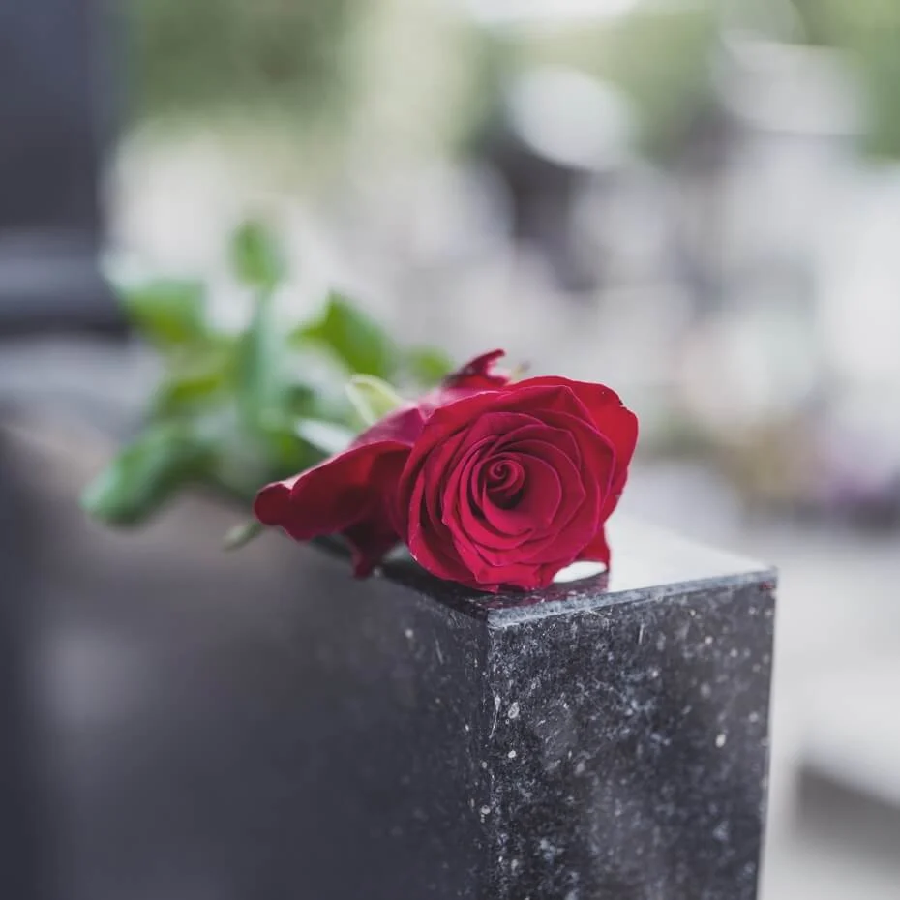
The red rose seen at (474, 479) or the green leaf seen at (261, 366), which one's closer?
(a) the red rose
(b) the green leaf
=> a
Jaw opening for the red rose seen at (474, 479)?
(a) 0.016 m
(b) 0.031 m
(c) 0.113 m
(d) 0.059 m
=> d
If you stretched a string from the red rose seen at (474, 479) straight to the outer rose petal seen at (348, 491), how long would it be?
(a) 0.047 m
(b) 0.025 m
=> a
